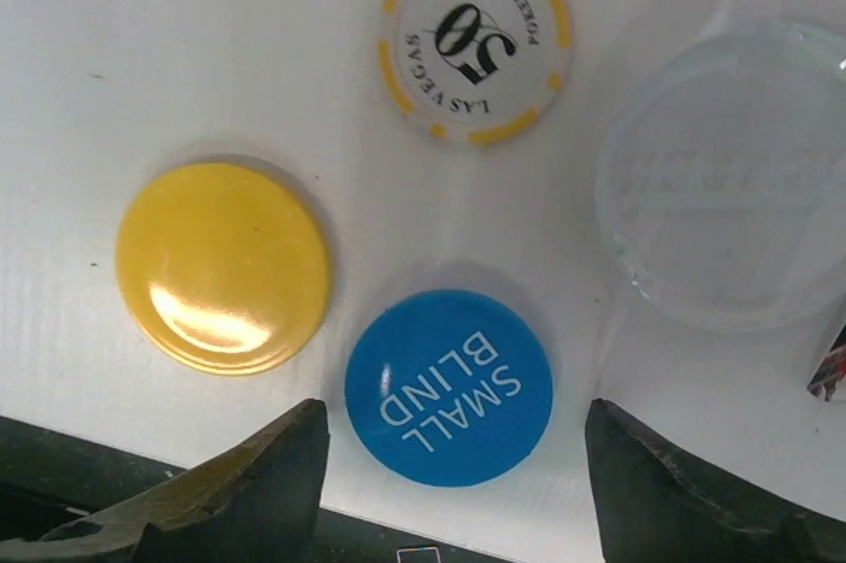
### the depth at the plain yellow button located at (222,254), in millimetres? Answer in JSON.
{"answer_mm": 139}

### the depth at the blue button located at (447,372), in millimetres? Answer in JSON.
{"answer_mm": 146}

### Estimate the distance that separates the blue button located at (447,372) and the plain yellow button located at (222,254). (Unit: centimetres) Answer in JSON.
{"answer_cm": 5.8}

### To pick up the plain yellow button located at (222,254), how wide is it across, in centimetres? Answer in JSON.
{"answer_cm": 5.0}

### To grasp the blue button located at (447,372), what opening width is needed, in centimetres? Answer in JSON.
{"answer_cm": 5.0}

